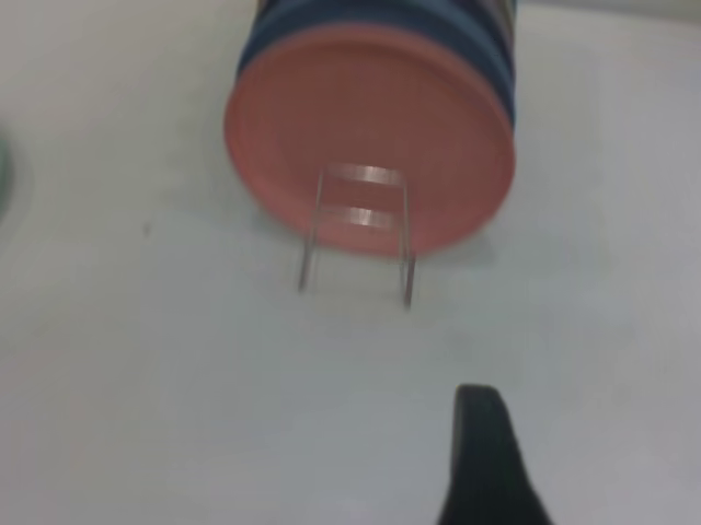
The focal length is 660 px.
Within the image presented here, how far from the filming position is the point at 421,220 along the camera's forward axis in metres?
0.50

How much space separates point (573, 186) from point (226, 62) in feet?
1.14

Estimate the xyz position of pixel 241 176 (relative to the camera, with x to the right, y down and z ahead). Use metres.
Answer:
(-0.076, -0.068, 0.492)

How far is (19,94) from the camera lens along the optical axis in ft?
2.07

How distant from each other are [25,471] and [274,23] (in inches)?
13.43

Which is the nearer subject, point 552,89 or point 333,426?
point 333,426

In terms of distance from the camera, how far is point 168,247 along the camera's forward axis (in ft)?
1.79

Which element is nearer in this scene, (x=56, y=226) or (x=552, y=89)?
(x=56, y=226)

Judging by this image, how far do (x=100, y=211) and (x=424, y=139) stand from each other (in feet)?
0.93

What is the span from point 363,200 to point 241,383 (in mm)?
164

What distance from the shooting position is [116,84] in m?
0.64

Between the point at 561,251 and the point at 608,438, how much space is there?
15.3cm

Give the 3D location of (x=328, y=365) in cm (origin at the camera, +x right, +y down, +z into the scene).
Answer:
(-1.2, 7.3, 49.4)

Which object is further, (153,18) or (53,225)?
(153,18)

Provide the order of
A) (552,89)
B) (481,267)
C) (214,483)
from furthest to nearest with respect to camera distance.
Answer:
(552,89) → (481,267) → (214,483)

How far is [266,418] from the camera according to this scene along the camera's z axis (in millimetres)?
474

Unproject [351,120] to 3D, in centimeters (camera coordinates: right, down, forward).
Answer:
(0.4, -10.0, 45.4)

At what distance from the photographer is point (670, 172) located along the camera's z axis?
58.5cm

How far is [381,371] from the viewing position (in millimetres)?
491

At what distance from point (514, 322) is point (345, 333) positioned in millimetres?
130

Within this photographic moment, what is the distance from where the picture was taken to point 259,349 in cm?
50.0

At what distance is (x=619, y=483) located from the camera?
1.485 ft

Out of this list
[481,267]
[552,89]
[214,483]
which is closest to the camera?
[214,483]
